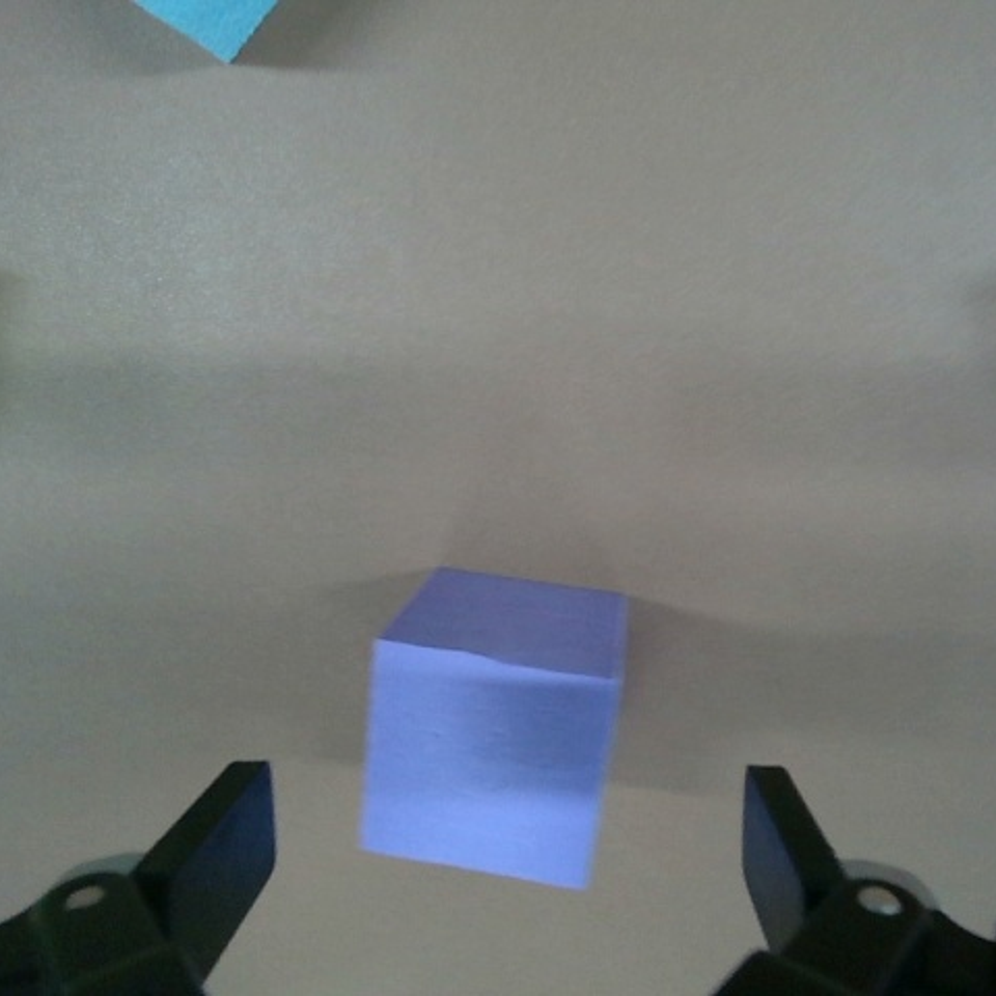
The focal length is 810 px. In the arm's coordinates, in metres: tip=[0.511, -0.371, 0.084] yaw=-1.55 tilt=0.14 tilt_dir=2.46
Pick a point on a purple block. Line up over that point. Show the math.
Purple block: at (499, 725)
Where the gripper would land: (527, 738)
Offset right in the image ≈ -0.007 m
Offset up in the image ≈ 0.003 m
Image right, in the arm's axes = (cos(yaw), sin(yaw)) = (cos(-1.55), sin(-1.55)) = (0.021, -1.000)
Image up, in the arm's axes = (-sin(yaw), cos(yaw)) = (1.000, 0.021)
Move = offset right × image right + offset up × image up = -0.007 × (0.021, -1.000) + 0.003 × (1.000, 0.021) = (0.003, 0.007) m
Target = tip + move = (0.511, -0.371) + (0.003, 0.007) = (0.514, -0.364) m
Distance to move = √(0.003² + 0.007²) = 0.008 m
Lined up before moving (within 0.02 m)? 0.008 < 0.02, so yes
